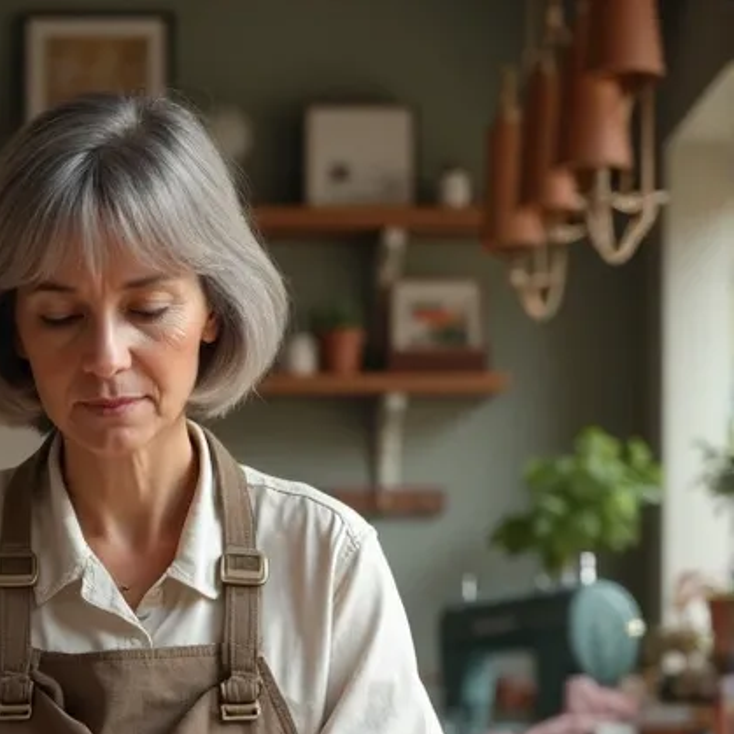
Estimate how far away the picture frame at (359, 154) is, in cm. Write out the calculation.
Opposite edges: (303, 154), (415, 154)
Real size ≈ 27.8 cm
Apparent size = 415 − 303 = 112 px
Focal length ≈ 2230 px
Distance = focal length × real size / apparent size = 2230 × 27.8 / 112 = 553.5 cm
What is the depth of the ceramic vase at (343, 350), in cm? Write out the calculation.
Opposite edges: (343, 326), (343, 375)
Real size ≈ 12.2 cm
Apparent size = 375 − 326 = 49 px
Distance = focal length × real size / apparent size = 2230 × 12.2 / 49 = 555.2 cm
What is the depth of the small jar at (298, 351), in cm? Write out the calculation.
Opposite edges: (300, 331), (300, 376)
Real size ≈ 11.1 cm
Apparent size = 376 − 331 = 45 px
Distance = focal length × real size / apparent size = 2230 × 11.1 / 45 = 550.1 cm
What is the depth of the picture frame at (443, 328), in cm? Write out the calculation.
Opposite edges: (388, 323), (483, 323)
Real size ≈ 23.6 cm
Apparent size = 483 − 388 = 95 px
Distance = focal length × real size / apparent size = 2230 × 23.6 / 95 = 554.0 cm
